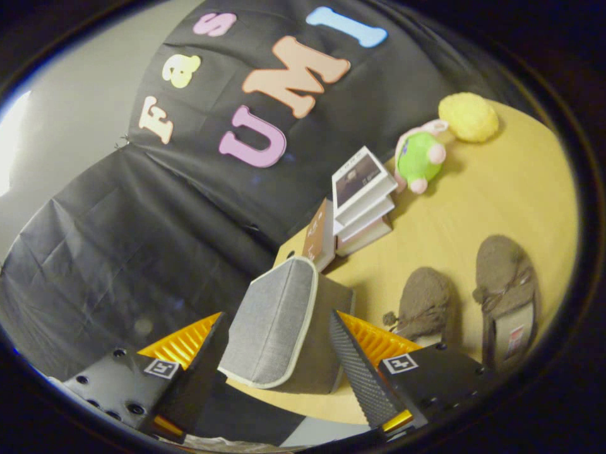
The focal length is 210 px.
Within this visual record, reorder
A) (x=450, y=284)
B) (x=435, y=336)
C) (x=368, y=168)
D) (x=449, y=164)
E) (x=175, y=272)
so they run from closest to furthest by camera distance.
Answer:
(x=435, y=336)
(x=450, y=284)
(x=449, y=164)
(x=368, y=168)
(x=175, y=272)

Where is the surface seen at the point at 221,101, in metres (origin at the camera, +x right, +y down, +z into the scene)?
(-0.343, -0.659, 0.713)

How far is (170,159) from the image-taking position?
987 millimetres

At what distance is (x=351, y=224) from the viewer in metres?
0.488

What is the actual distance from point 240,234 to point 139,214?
22.70 inches

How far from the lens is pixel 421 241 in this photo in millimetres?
365

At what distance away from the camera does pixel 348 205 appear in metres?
0.462

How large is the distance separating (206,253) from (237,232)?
0.690 ft

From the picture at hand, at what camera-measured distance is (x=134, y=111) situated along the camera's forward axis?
2.477 feet

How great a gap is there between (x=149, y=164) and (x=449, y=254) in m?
1.453

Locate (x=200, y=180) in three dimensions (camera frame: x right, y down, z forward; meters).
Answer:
(-0.573, -0.310, 1.047)

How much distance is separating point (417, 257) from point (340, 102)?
683mm

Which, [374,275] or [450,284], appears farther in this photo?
[374,275]

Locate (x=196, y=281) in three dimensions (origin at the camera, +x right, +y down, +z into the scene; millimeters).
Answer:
(-480, 285, 824)

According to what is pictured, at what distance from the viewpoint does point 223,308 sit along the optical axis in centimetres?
81.9

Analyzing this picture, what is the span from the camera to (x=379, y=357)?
77 mm

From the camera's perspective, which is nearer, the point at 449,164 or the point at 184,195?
the point at 449,164

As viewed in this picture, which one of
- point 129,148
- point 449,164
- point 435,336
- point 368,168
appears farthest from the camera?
point 129,148

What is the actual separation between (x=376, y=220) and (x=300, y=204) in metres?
0.620

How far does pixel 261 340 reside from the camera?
9.80 inches

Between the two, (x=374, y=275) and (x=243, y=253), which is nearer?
(x=374, y=275)

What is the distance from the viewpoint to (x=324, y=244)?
0.516 meters

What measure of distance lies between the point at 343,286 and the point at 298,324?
0.161 meters
